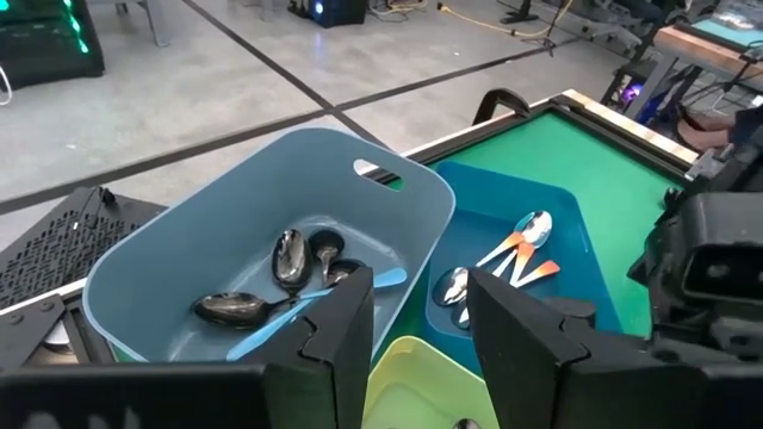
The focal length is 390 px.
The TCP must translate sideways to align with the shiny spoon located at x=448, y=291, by 0.059 m right.
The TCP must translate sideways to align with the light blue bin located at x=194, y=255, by 0.169 m left.
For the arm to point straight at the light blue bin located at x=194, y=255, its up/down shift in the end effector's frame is 0.083 m down.
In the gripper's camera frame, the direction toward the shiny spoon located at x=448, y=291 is down.
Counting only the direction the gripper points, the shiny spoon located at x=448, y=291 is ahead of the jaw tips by 0.276 m.
